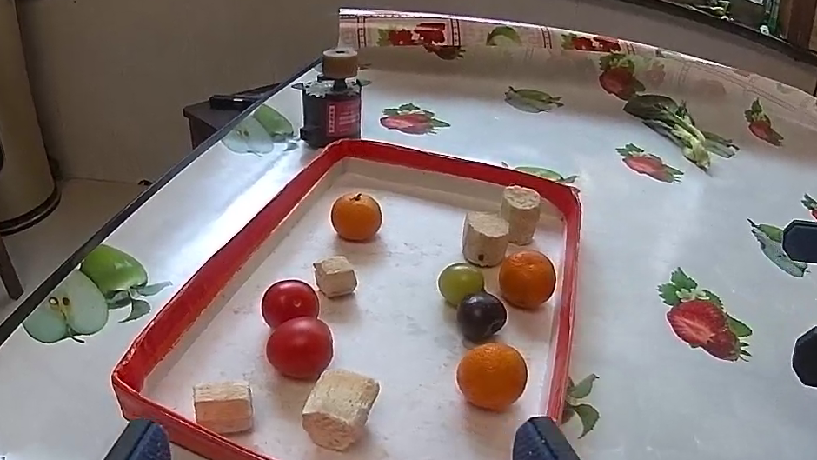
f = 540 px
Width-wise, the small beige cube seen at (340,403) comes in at 1.1 inches.
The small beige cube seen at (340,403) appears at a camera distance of 9.1 inches.
